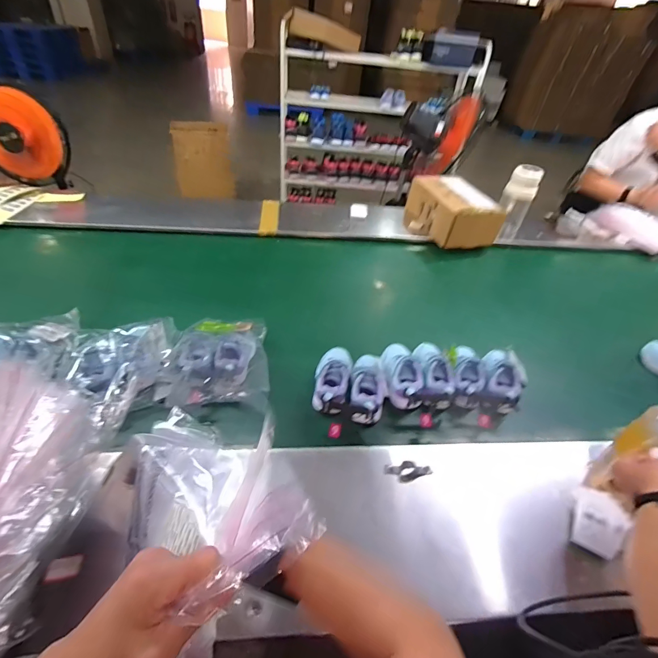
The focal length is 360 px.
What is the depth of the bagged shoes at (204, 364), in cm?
72.9
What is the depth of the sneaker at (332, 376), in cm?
71.6
